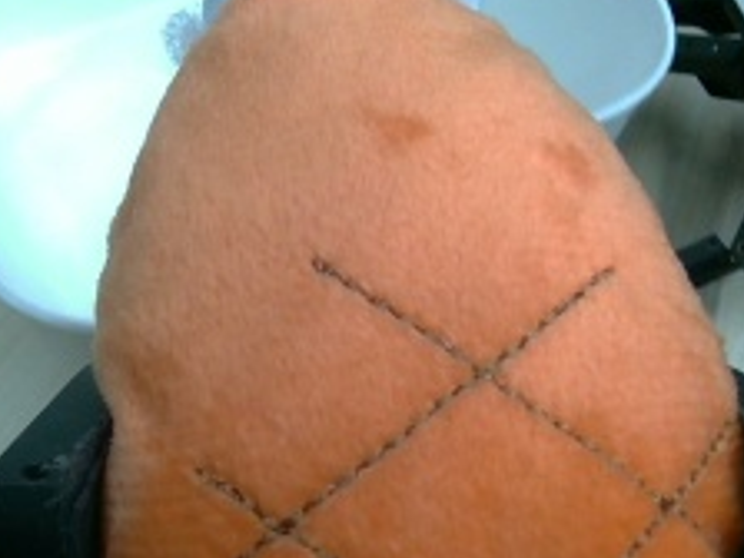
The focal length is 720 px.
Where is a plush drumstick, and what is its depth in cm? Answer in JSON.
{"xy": [423, 476], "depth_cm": 6.3}
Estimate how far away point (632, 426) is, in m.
0.066
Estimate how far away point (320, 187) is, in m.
0.068
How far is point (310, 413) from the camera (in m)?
0.064
